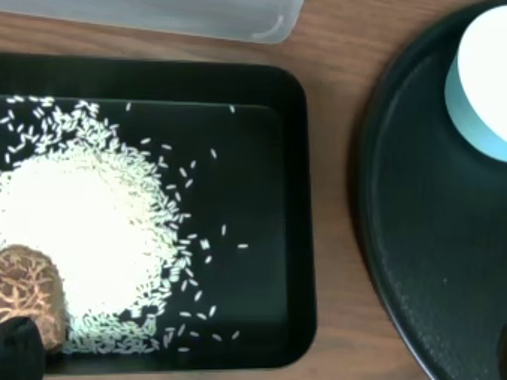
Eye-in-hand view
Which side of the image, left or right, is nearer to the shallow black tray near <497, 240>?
right
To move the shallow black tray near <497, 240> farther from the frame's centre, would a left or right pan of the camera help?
left
